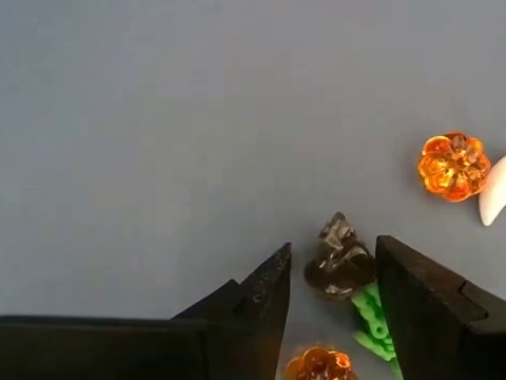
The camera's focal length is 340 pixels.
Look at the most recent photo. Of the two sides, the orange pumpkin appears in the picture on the right.
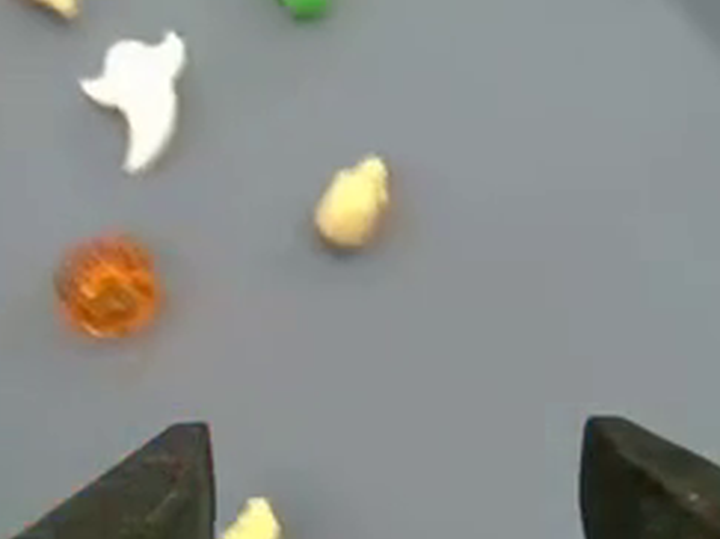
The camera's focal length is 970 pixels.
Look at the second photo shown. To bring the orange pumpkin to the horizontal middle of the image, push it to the right.
